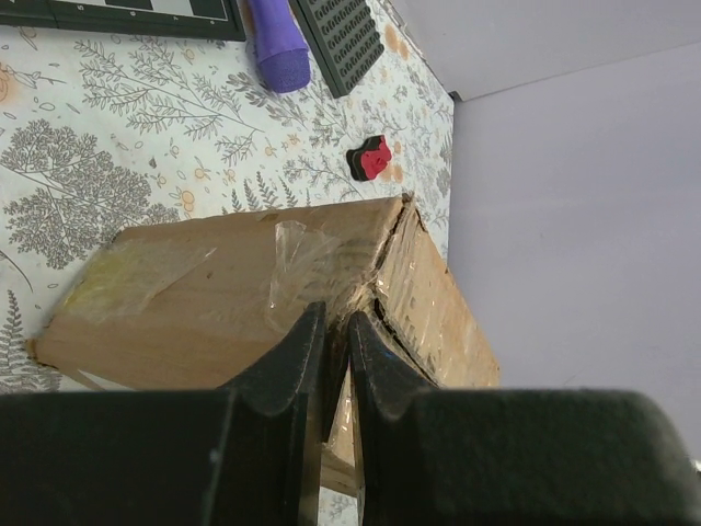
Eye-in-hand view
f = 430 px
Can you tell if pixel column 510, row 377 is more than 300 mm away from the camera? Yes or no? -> Yes.
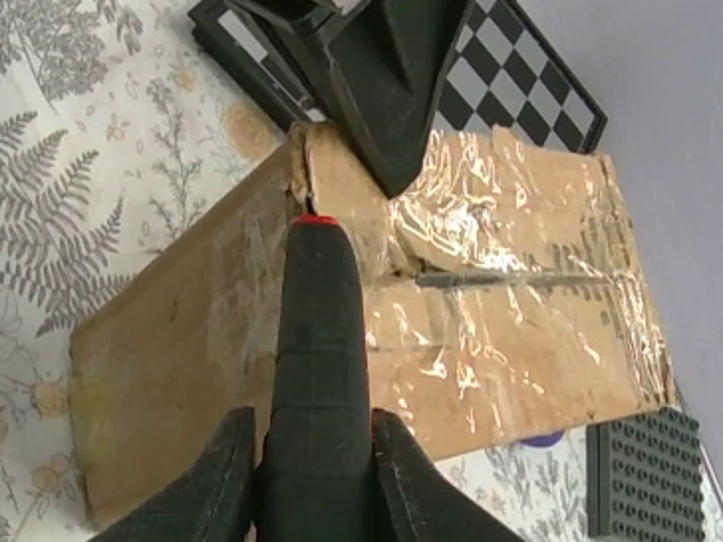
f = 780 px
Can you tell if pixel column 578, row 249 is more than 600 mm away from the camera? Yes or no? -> No.
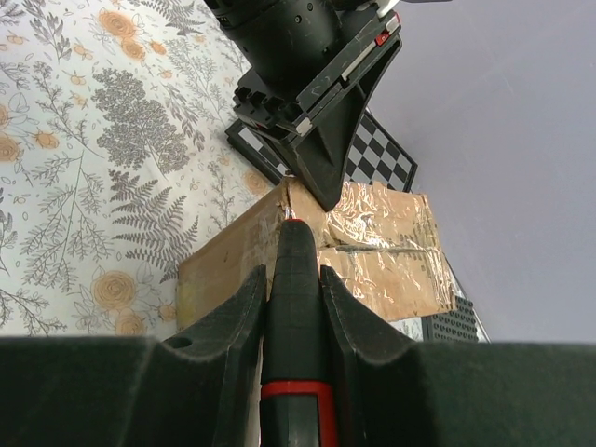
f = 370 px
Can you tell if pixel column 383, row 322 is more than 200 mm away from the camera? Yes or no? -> No.
